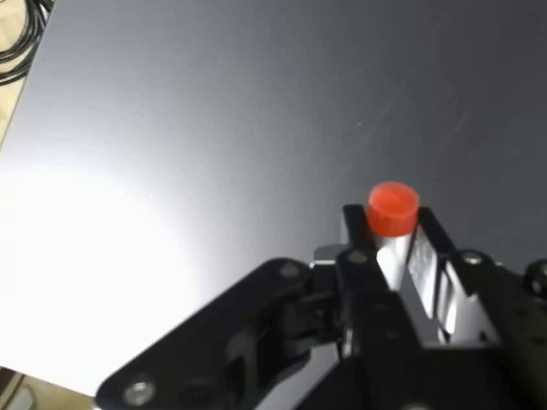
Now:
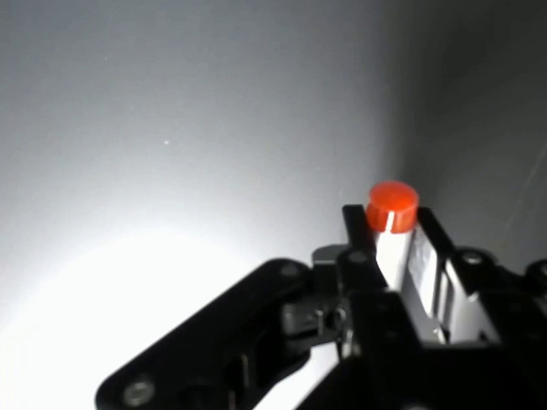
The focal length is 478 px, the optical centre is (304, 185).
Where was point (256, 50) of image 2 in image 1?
[211, 83]
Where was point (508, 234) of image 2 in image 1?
[321, 212]
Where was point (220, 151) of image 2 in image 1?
[177, 130]
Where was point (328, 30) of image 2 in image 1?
[250, 84]
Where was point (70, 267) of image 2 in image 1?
[62, 178]
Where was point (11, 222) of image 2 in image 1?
[34, 142]
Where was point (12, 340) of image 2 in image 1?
[3, 218]
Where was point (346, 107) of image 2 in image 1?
[251, 124]
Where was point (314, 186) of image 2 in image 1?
[224, 162]
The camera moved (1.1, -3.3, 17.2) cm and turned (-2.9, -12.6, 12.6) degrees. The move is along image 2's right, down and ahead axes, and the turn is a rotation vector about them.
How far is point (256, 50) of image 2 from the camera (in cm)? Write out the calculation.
In image 1: (211, 83)
Lens distortion: small
With the camera's turn undone = (211, 83) rotated by (2.9, 12.6, -12.6) degrees = (294, 71)
Parallax in x = 294 - 256 = 38 px
Pixels from centre = 294 - 304 = -10 px
Depth = (focal length * move right - pixels from centre * move ahead) / parallax = (478 * 1.1 - (-10) * 17.2) / 38 = (525.8 - (-172)) / 38 = 697.8 / 38 = 18.4 cm
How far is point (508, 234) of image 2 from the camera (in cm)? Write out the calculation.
In image 1: (321, 212)
Lens distortion: small
With the camera's turn undone = (321, 212) rotated by (2.9, 12.6, -12.6) degrees = (431, 172)
Parallax in x = 431 - 508 = -77 px
Pixels from centre = 431 - 304 = 127 px
Depth = (focal length * move right - pixels from centre * move ahead) / parallax = (478 * 1.1 - 127 * 17.2) / (-77) = (525.8 - 2184.4) / (-77) = -1658.6 / (-77) = 21.5 cm
